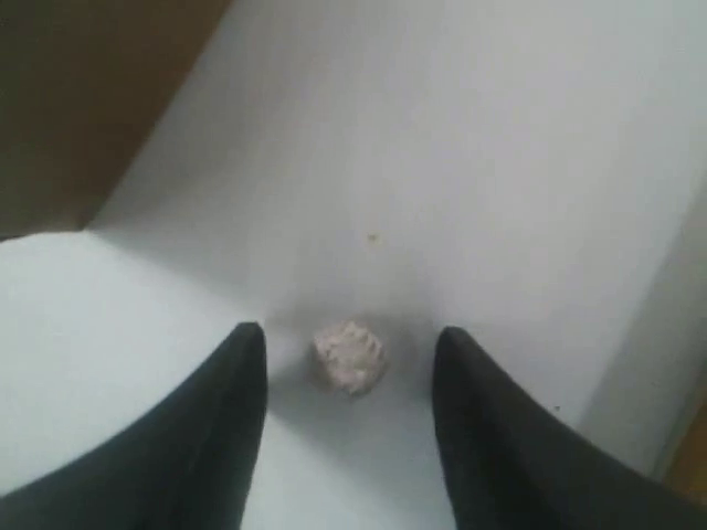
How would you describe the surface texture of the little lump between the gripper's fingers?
It looks rough and bumpy.
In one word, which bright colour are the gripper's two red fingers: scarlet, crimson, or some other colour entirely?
Black
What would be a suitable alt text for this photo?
Two dark gripper fingers on either side of a small, pale lump on a white surface.
From the camera, how far is the small pale crumb at 348,359 (centimetres)? No need to be exact.
12
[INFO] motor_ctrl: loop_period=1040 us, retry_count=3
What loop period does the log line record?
1040 us
